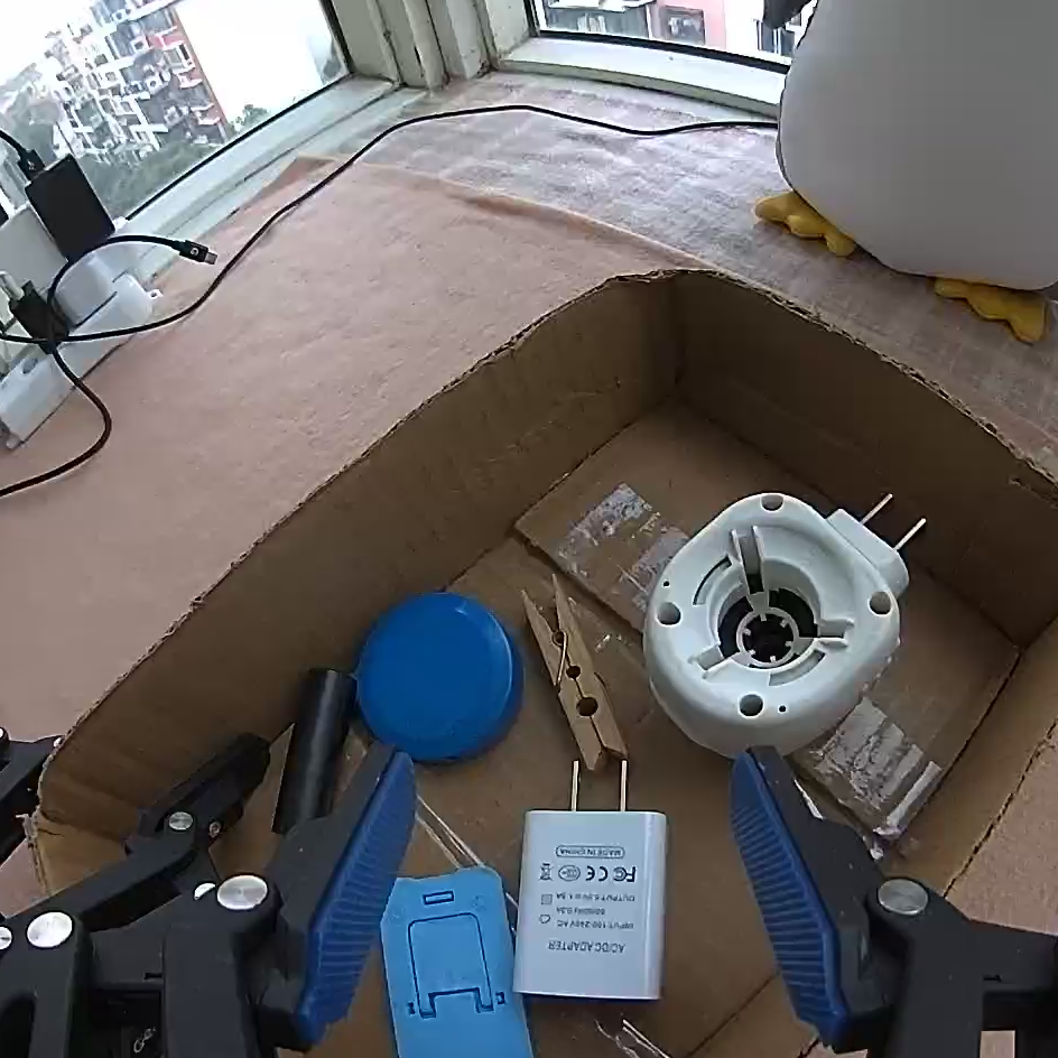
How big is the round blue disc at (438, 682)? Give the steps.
Real size ≈ 5.1 cm
Edges: (431, 594), (446, 762)
Size in pixels = √((446 - 431)² + (762 - 594)²) = 169 px
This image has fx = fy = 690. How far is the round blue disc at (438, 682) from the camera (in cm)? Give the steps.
Distance = focal length × real size / size in pixels = 690 × 5.1 / 169 = 20.8 cm
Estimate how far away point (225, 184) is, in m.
0.41
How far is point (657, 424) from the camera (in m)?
0.24
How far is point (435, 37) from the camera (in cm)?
43.6
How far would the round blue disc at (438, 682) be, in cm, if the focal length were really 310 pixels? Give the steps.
Distance = focal length × real size / size in pixels = 310 × 5.1 / 169 = 9.4 cm
